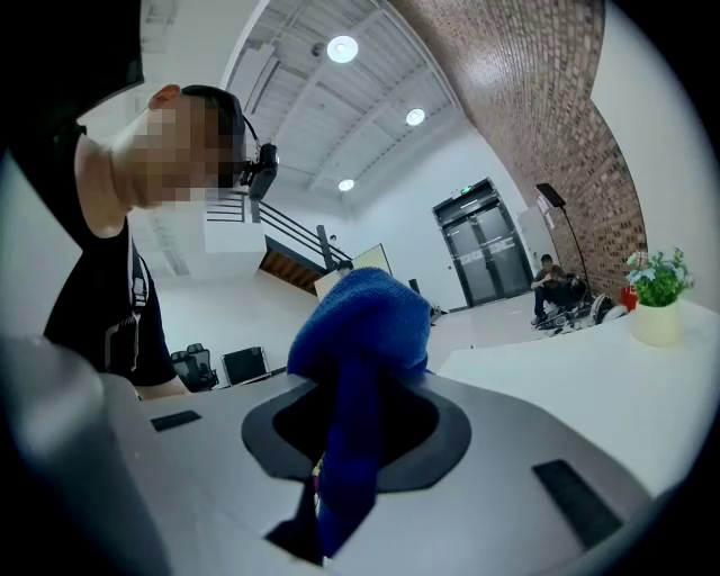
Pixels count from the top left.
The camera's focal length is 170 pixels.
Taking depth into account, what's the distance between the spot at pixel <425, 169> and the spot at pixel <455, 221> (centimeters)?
About 197.2 centimeters, straight-line.
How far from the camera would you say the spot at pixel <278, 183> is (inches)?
It's roughly 199.7 inches from the lens.
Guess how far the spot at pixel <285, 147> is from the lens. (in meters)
Maybe 4.038 meters.
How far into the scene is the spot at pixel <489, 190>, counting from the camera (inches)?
The camera is 142.4 inches from the spot at pixel <489, 190>.
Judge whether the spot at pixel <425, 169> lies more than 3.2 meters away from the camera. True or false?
true
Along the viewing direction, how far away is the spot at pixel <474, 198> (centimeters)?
It's about 397.8 centimeters away.
